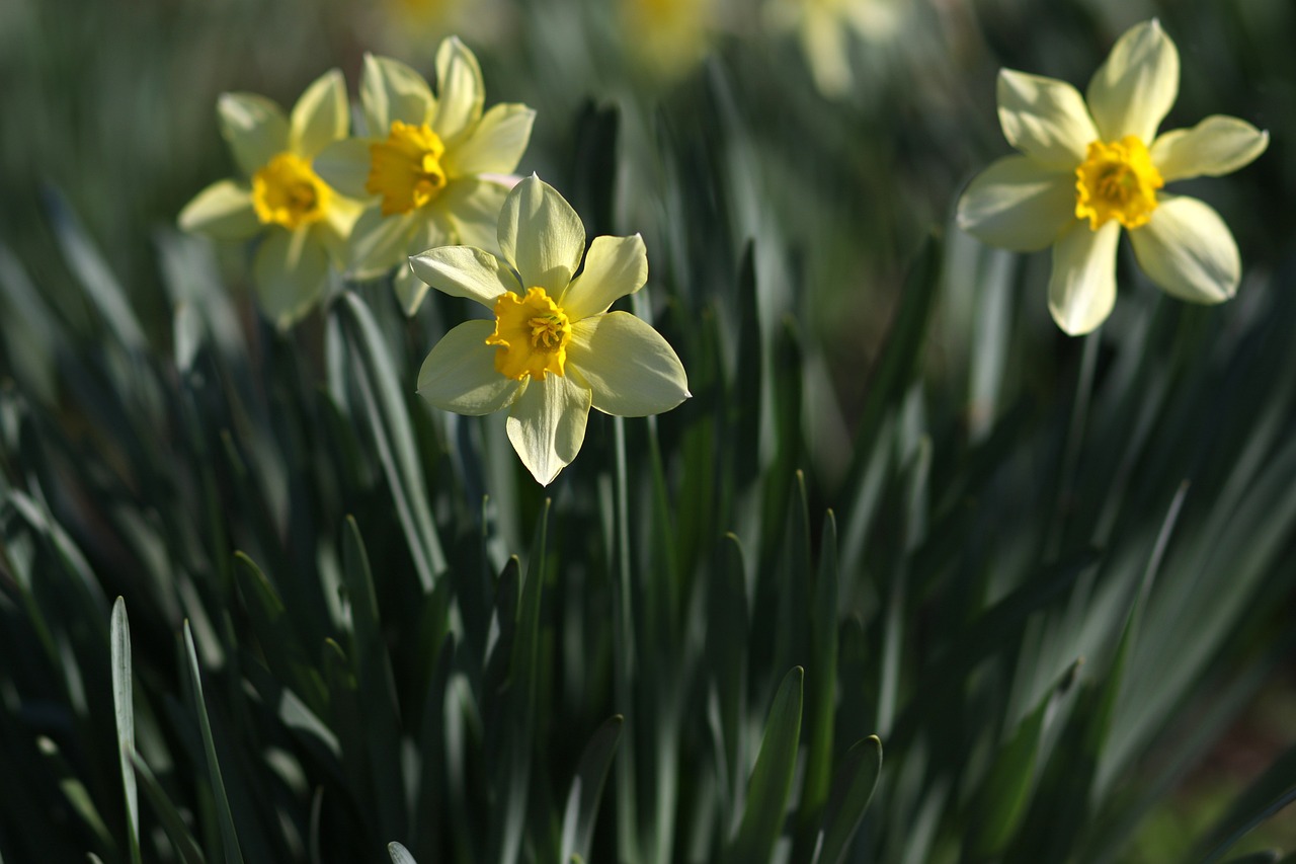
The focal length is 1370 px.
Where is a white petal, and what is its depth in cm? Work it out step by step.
Pixel: (1135, 84)
Opposite edges: (1112, 140), (1158, 22)
Size in pixels = sqrt((1158 - 1112)^2 + (140 - 22)^2) = 127 px
Physical size ≈ 3.7 cm
Depth = focal length * physical size / size in pixels = 1370 * 3.7 / 127 = 39.9 cm
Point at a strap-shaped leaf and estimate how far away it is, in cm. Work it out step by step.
Pixel: (772, 777)
Opposite edges: (748, 863), (797, 665)
Size in pixels = sqrt((797 - 748)^2 + (863 - 665)^2) = 204 px
Physical size ≈ 5.5 cm
Depth = focal length * physical size / size in pixels = 1370 * 5.5 / 204 = 36.9 cm
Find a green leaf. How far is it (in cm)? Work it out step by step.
Pixel: (374, 685)
Opposite edges: (350, 517), (397, 833)
Size in pixels = sqrt((397 - 350)^2 + (833 - 517)^2) = 319 px
Physical size ≈ 9.1 cm
Depth = focal length * physical size / size in pixels = 1370 * 9.1 / 319 = 39.1 cm
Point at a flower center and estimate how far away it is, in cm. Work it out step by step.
Pixel: (529, 335)
Opposite edges: (527, 290), (533, 378)
Size in pixels = sqrt((533 - 527)^2 + (378 - 290)^2) = 88 px
Physical size ≈ 2.2 cm
Depth = focal length * physical size / size in pixels = 1370 * 2.2 / 88 = 34.3 cm
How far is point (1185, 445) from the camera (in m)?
0.481
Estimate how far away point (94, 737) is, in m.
0.419
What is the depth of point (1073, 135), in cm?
39.5
